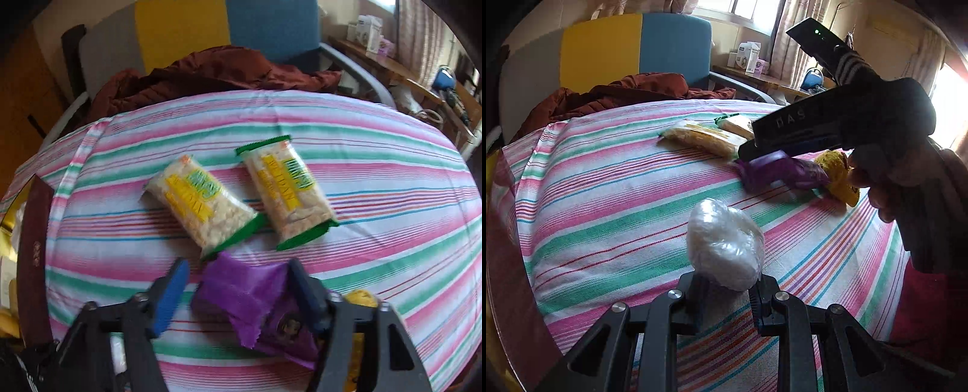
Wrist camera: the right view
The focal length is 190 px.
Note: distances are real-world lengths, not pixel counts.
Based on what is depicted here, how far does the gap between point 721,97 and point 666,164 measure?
44.4 cm

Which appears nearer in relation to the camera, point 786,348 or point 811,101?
point 786,348

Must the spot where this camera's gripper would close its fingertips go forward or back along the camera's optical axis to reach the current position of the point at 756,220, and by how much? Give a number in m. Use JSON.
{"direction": "forward", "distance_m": 0.031}

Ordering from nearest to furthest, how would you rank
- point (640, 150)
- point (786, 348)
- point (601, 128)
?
1. point (786, 348)
2. point (640, 150)
3. point (601, 128)

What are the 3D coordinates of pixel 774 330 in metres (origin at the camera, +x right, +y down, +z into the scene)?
(0.020, 0.050, 0.065)

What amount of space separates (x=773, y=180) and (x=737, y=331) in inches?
5.70

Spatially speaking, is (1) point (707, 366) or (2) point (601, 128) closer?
(1) point (707, 366)

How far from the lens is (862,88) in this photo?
2.49 inches

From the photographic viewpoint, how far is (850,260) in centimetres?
14.9

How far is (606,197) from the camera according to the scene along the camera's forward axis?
13.9 centimetres

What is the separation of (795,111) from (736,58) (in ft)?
4.310

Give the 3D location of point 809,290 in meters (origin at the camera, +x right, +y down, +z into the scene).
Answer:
(0.063, 0.061, 0.122)

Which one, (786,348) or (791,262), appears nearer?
(786,348)

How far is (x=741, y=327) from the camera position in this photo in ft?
0.317

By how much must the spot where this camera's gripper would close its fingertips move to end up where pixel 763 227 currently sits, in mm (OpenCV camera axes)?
(33, -21, 27)

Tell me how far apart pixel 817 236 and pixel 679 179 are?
146mm

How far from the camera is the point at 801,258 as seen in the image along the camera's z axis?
0.142 metres

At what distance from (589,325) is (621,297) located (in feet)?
0.100

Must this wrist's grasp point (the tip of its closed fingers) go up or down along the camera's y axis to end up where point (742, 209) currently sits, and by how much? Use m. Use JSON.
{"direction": "up", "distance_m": 0.037}

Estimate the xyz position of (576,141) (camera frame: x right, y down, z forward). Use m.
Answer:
(-0.208, -0.097, 0.183)

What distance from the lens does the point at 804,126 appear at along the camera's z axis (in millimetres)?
99

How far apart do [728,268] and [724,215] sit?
0.091ft

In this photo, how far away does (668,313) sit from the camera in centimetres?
6.5

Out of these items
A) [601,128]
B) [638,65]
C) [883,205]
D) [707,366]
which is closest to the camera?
[707,366]

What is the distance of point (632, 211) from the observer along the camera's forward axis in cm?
13.7

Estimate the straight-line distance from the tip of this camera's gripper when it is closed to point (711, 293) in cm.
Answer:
2.9

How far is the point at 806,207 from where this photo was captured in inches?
7.46
